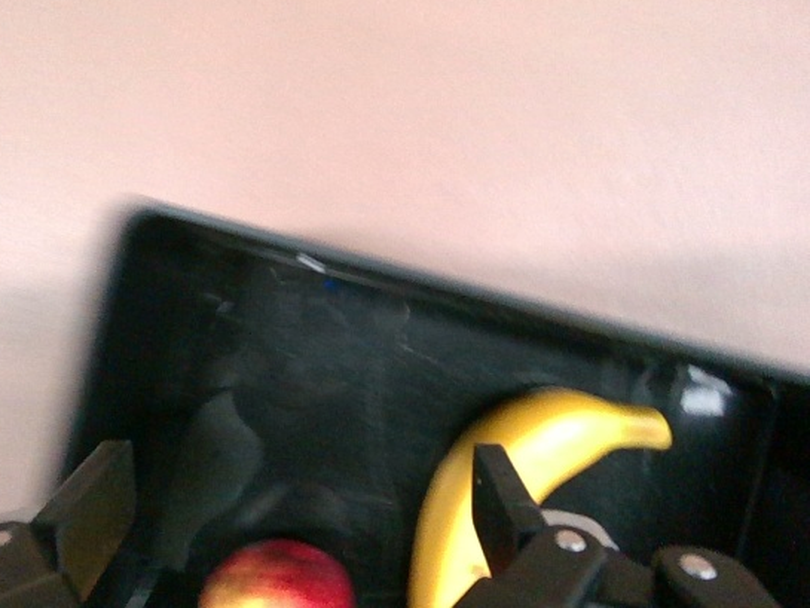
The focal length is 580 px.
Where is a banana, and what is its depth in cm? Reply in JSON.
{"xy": [553, 433], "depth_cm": 25.8}
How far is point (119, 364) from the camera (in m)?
0.23
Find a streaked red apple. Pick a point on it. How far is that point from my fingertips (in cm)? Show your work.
Where the fingertips would meet: at (303, 475), depth ≈ 16.4 cm
Streaked red apple: at (277, 571), depth ≈ 24.5 cm
Forward = object depth - fingertip depth = 24.5 - 16.4 = 8.1 cm
Right of the fingertips ≈ -1.6 cm
Down from the fingertips ≈ 7.2 cm
Total distance = sqrt(forward^2 + right^2 + down^2) = sqrt(8.1^2 + (-1.6)^2 + 7.2^2) = 11.0 cm
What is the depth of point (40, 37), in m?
0.29
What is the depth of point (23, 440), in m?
0.29
